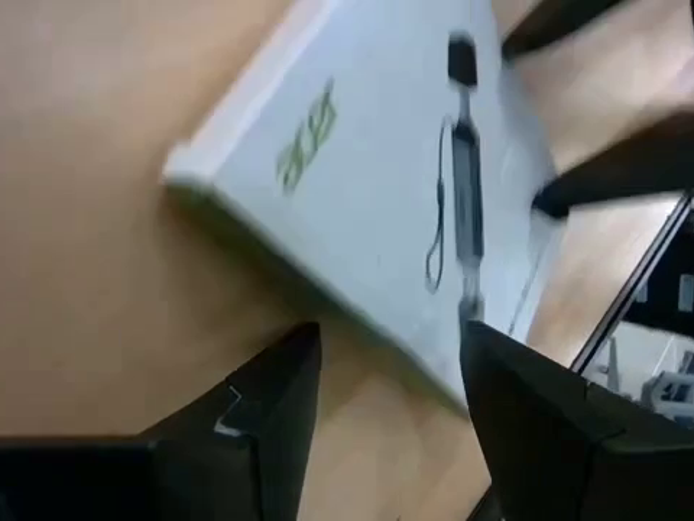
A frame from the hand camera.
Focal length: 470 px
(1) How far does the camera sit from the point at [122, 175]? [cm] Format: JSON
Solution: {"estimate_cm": 7.9}
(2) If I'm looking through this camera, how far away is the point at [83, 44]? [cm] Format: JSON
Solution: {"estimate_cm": 7.3}
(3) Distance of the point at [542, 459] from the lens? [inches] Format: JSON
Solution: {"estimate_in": 2.7}
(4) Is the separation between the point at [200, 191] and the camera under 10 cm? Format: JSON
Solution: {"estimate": true}
